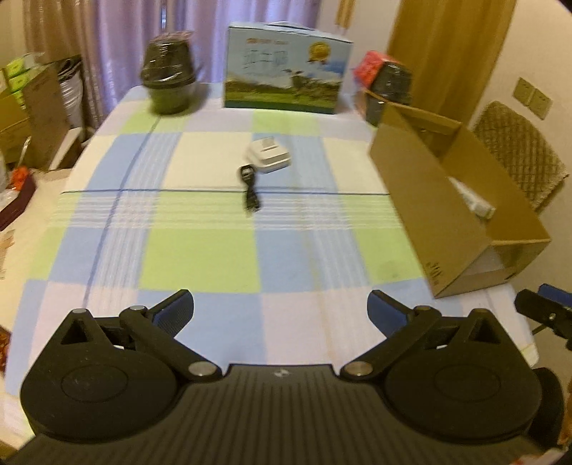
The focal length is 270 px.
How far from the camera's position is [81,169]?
15.16 inches

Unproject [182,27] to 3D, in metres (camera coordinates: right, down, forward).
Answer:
(-0.518, -1.055, 1.045)

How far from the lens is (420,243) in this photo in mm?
360

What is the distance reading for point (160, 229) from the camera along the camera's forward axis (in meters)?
0.338

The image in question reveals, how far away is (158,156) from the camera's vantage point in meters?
0.433

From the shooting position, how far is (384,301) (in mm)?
116

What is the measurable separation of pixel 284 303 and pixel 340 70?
51.7 centimetres

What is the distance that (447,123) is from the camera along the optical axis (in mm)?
456

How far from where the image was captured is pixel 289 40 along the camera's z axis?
0.459m

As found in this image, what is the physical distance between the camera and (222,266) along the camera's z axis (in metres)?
0.318

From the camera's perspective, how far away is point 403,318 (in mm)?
96

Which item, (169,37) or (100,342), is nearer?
(100,342)

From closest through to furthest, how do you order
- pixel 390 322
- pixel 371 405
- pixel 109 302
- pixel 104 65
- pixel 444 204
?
1. pixel 371 405
2. pixel 390 322
3. pixel 109 302
4. pixel 444 204
5. pixel 104 65

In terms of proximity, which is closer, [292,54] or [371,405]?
[371,405]

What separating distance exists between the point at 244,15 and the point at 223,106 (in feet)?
3.136

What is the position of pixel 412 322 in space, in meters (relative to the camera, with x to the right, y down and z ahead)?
(0.047, 0.034, 0.083)

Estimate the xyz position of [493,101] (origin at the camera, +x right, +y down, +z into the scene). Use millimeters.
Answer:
(782, -463, 663)

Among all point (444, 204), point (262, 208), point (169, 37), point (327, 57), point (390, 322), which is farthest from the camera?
point (327, 57)

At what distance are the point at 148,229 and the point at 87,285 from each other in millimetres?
116

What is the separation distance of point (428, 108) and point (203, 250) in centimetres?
92.5

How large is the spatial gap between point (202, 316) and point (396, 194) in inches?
14.04

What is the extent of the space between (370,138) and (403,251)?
32.1cm

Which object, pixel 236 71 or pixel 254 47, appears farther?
pixel 236 71
